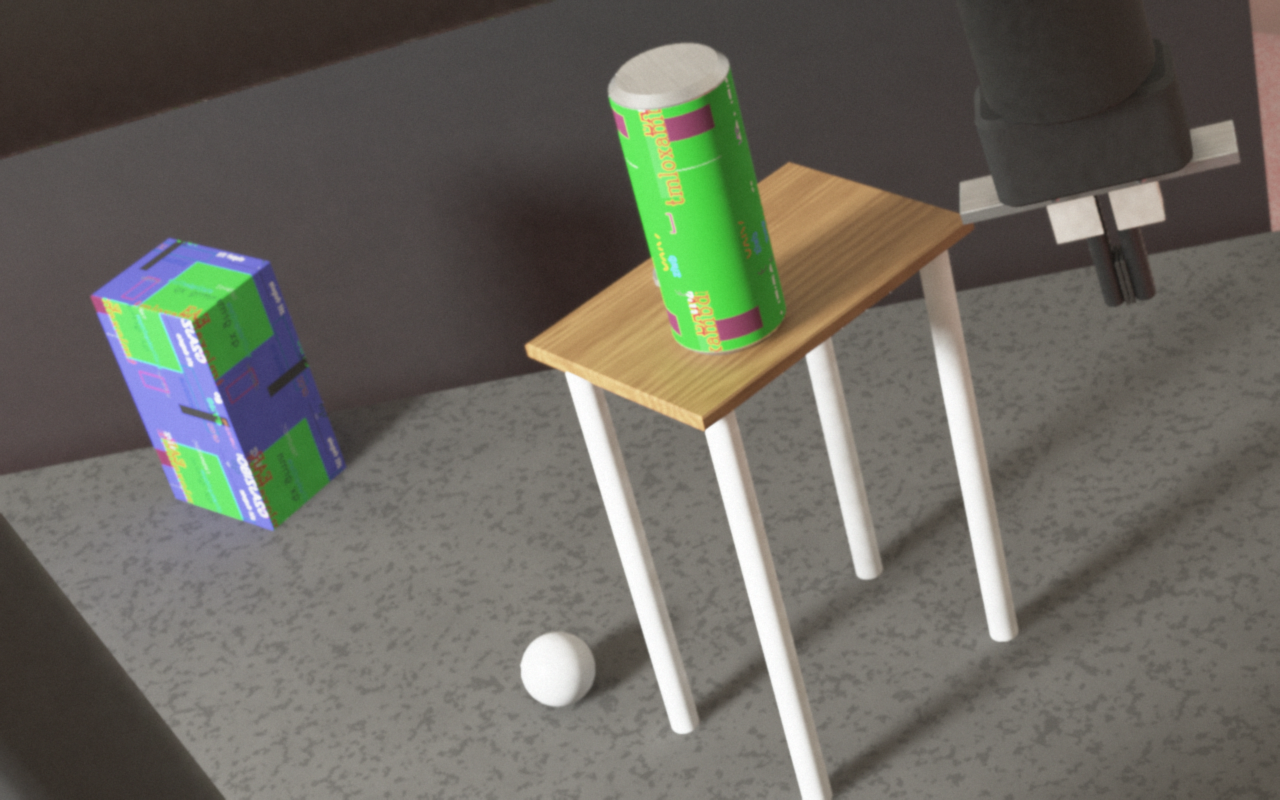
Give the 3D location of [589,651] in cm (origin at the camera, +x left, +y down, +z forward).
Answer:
(2.7, 13.6, 128.2)

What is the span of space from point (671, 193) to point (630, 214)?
0.73 m

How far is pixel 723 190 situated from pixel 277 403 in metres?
0.53

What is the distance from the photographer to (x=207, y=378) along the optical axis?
1.43 metres

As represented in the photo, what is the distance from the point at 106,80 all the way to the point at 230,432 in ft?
2.61

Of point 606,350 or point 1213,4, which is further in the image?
point 1213,4

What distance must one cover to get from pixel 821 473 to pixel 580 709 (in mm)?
224

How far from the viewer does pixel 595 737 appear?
4.147 ft

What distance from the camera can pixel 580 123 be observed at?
170.9 centimetres

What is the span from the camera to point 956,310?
114.1cm

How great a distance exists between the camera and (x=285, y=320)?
1.47m

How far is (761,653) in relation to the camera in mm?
1289

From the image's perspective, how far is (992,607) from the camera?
4.069 ft

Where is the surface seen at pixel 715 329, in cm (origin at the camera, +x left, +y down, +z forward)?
(-3.4, -3.1, 105.9)

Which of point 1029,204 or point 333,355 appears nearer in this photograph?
point 1029,204

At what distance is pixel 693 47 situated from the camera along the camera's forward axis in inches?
40.43

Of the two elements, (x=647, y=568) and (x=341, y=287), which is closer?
(x=647, y=568)
